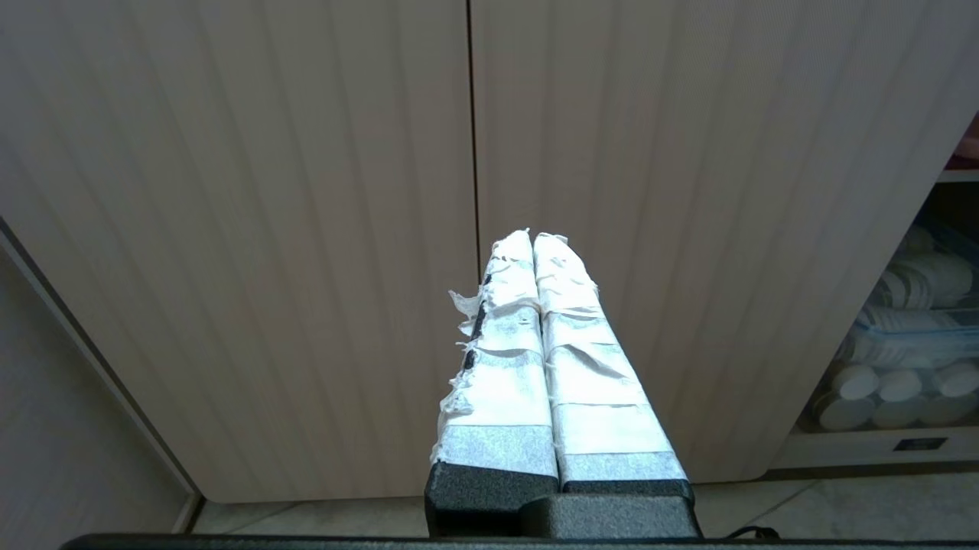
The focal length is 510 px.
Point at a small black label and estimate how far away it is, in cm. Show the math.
Position in the image: (922, 444)
Opposite edges: (897, 444), (943, 443)
Size in the image = sqrt((943 - 897)^2 + (444 - 443)^2) = 46 px
Physical size: about 6.7 cm
Depth = focal length * physical size / size in the image = 510 * 6.7 / 46 = 74.3 cm
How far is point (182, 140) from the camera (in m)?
0.38
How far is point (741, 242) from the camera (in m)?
0.47
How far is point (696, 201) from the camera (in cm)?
44.4
